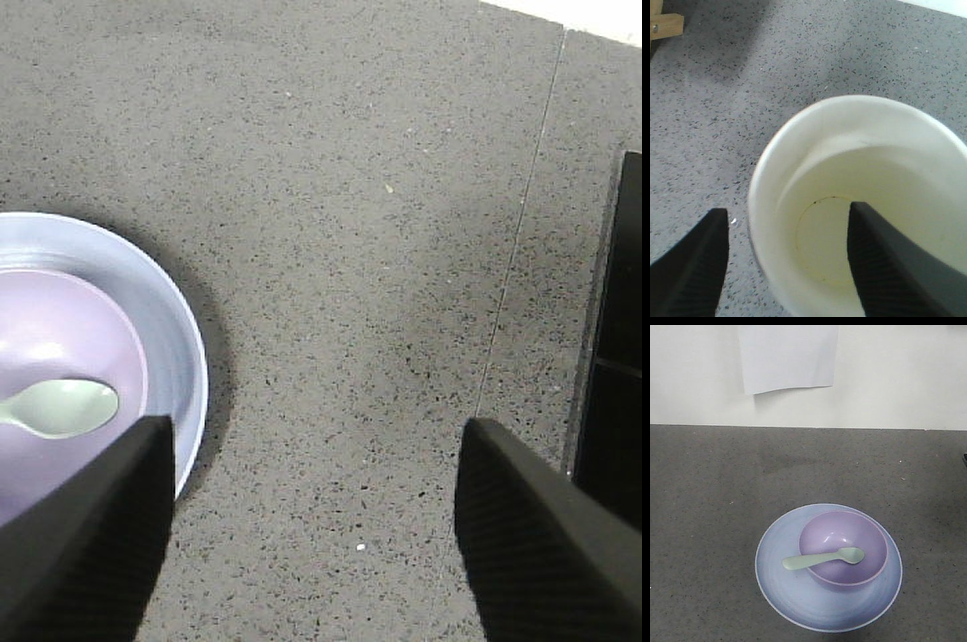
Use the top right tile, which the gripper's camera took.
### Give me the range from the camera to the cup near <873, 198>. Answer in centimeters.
Close to 19.9 cm.

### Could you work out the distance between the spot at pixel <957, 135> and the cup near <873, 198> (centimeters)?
My estimate is 12.1 cm.

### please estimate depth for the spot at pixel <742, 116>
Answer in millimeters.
The camera is 280 mm from the spot at pixel <742, 116>.

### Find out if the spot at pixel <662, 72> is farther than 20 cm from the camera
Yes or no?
yes

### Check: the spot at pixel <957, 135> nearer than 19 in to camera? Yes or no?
yes

